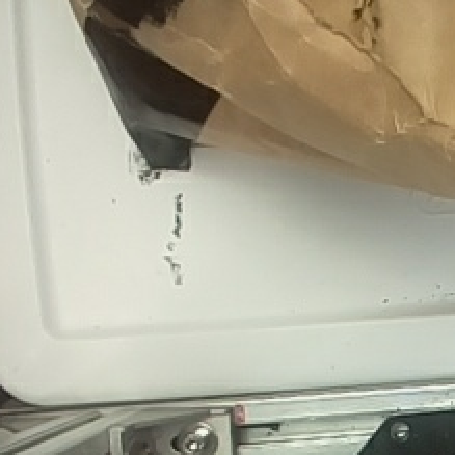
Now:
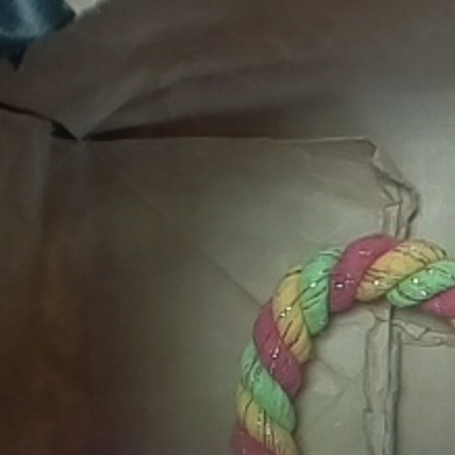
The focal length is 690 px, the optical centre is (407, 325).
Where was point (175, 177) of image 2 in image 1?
out of view
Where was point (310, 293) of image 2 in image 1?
out of view
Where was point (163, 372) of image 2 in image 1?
out of view
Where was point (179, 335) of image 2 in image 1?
out of view
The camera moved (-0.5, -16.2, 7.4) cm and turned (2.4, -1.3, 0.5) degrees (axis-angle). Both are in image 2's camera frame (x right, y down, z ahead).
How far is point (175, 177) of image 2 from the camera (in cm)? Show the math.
In image 1: out of view, so can't triangulate
Depth: about 20.5 cm
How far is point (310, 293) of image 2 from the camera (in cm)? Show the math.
In image 1: out of view, so can't triangulate
Depth: about 18.7 cm
